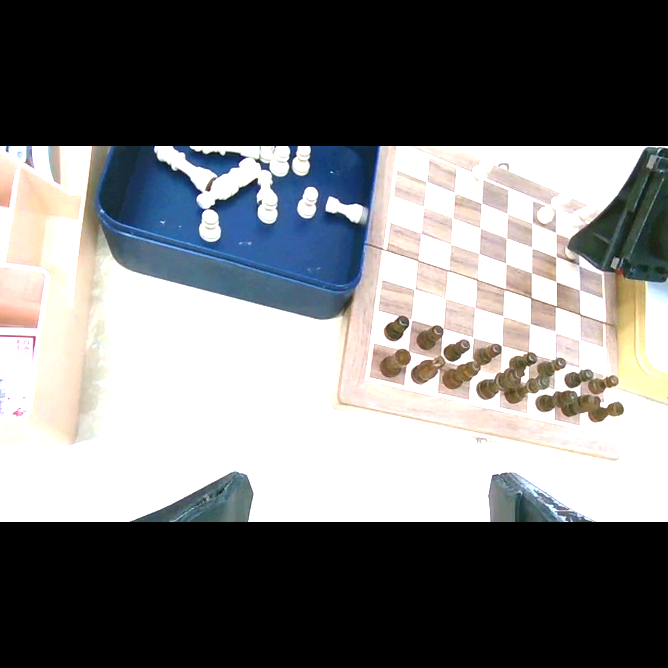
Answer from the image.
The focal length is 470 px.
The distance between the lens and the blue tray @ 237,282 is thirty-five centimetres.
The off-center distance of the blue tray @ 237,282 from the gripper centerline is eleven centimetres left.
